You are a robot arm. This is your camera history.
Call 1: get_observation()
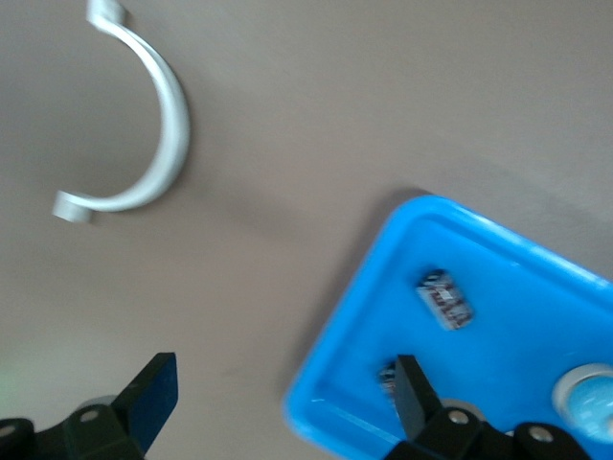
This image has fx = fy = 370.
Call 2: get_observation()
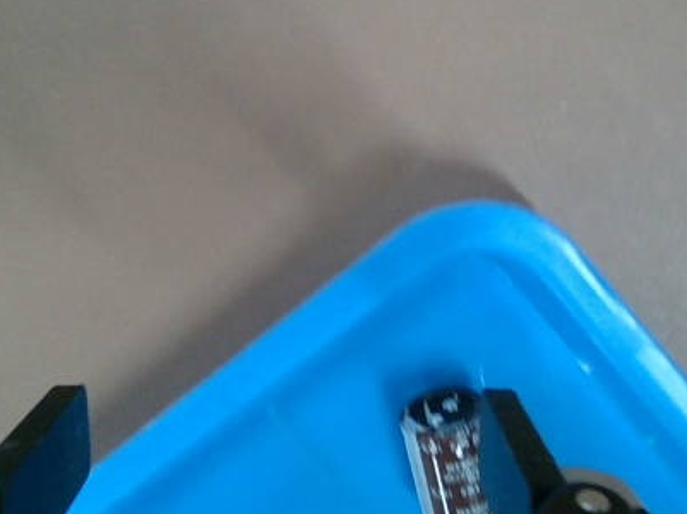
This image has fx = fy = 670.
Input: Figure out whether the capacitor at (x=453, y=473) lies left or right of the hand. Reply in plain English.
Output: Right, that's it.
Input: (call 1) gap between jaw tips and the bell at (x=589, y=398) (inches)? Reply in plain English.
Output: That's about 12.1 inches.
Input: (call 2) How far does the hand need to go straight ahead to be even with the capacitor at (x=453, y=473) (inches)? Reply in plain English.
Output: 1.6 inches in the pointing direction.
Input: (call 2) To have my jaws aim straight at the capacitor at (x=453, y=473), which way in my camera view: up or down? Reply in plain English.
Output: Down, as the camera sees it.
